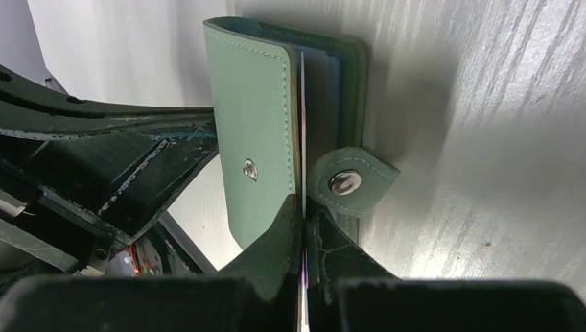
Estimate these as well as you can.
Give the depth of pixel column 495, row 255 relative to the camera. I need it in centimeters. 12.5 cm from the camera.
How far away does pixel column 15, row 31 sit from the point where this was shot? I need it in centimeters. Roughly 58.7 cm.
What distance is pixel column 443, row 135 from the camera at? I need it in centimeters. It's about 12.5 cm away.
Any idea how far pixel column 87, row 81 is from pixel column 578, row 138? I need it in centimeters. I'd say 45.5 cm.
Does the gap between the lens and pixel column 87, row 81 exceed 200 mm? yes
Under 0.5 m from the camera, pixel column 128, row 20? yes
